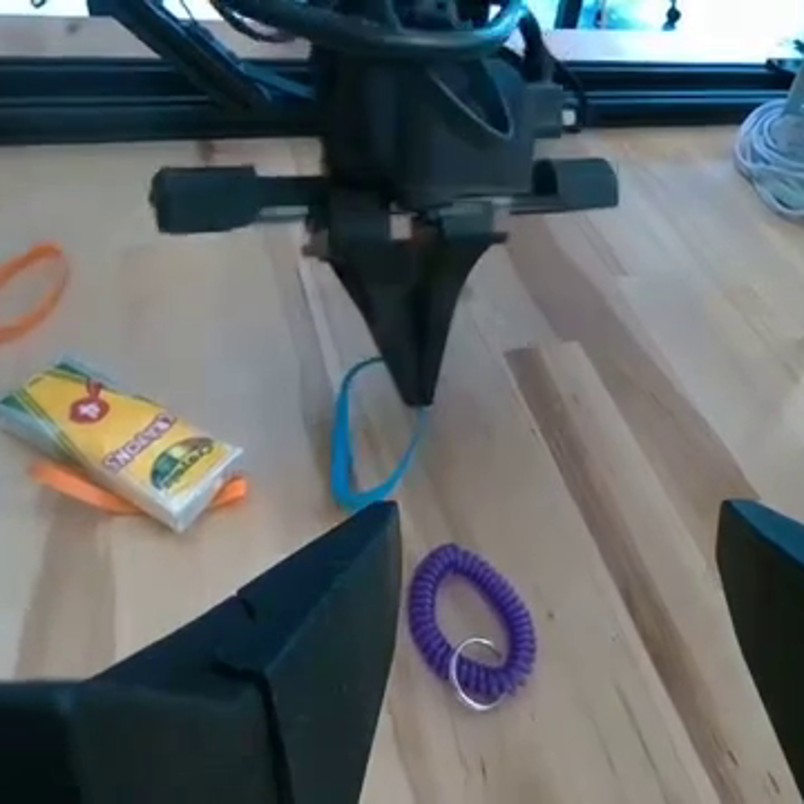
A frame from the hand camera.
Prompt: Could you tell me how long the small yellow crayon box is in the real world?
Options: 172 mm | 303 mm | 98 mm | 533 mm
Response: 98 mm

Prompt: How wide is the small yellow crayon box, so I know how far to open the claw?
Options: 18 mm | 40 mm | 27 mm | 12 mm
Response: 40 mm

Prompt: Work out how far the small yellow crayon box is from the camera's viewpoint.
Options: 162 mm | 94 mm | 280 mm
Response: 280 mm

